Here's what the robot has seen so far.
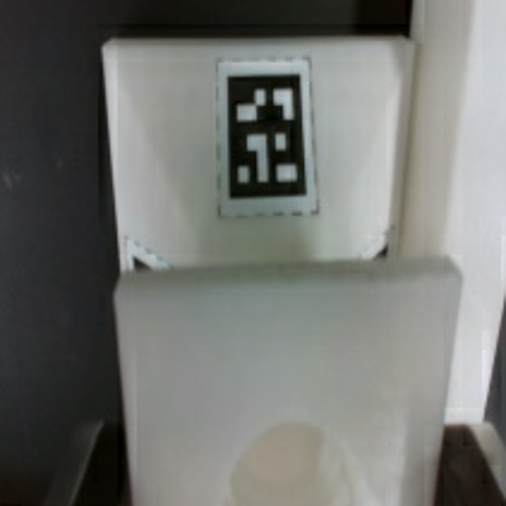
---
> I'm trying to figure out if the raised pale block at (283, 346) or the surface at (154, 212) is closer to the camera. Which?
The raised pale block at (283, 346)
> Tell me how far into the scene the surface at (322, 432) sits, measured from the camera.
7.3 centimetres
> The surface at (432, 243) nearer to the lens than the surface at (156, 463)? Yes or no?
No
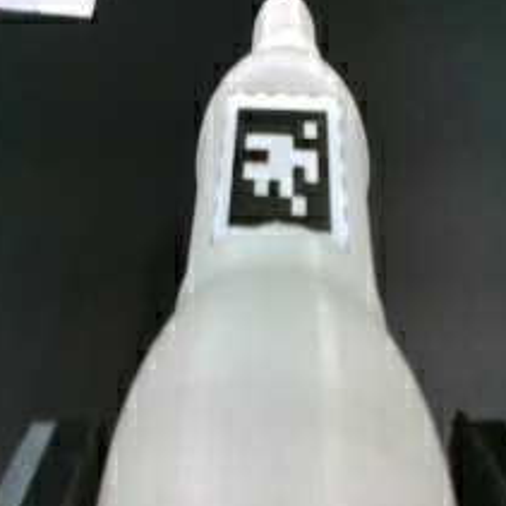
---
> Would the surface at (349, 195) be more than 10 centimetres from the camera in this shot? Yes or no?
No
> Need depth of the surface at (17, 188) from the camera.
12.7 centimetres
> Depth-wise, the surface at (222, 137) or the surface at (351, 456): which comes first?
The surface at (351, 456)
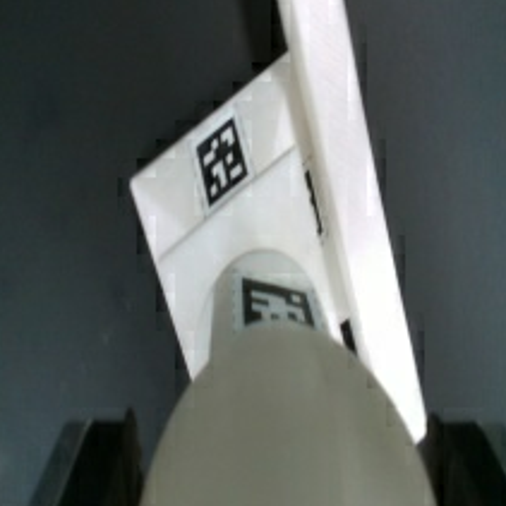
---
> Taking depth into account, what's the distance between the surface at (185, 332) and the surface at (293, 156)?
5.4 centimetres
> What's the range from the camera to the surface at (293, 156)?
13.8 centimetres
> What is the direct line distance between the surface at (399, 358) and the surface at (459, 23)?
10.5 centimetres
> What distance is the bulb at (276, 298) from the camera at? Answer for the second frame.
6.1 centimetres
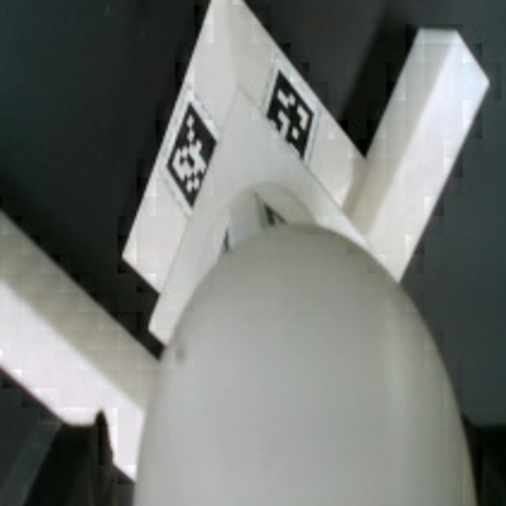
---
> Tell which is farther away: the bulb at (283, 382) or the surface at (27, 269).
The surface at (27, 269)
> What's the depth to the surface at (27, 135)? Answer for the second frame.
13.4 centimetres
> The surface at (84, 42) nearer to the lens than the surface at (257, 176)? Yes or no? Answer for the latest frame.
No
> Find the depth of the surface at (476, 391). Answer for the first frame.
11.0 centimetres
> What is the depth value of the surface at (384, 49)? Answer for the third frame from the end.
14.9 centimetres
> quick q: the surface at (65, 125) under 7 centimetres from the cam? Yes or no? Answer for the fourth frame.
No
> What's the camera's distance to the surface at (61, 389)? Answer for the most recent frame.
16.6 centimetres
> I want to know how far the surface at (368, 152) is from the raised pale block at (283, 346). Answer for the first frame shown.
5.7 centimetres
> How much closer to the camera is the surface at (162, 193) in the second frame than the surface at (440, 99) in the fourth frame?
3.1 centimetres
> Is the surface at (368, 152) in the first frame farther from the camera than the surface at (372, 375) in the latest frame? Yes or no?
Yes
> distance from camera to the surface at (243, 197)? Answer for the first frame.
9.4 centimetres
